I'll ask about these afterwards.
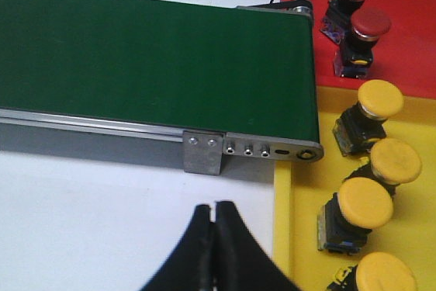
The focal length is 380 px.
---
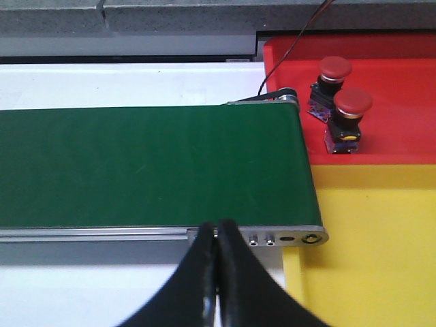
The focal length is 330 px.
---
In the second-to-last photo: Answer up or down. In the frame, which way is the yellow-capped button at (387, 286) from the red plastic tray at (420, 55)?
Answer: Down.
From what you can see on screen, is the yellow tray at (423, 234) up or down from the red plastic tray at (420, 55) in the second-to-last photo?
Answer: Down.
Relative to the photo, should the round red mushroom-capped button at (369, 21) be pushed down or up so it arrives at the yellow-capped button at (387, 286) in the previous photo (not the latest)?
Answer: Down.
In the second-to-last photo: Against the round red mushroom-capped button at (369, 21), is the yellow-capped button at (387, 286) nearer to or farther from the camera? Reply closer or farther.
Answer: Closer.
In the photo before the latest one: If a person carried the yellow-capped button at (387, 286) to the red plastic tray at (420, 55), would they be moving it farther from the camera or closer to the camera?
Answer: Farther.
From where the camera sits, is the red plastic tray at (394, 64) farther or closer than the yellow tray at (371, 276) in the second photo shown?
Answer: Farther.
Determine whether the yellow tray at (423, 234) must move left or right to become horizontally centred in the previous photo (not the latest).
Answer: Left.
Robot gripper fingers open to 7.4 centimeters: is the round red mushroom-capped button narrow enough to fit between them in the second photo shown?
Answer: Yep.
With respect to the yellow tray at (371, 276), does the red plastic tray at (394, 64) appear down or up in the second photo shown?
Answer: Up.
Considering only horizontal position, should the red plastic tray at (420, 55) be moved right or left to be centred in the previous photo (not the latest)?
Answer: Left.
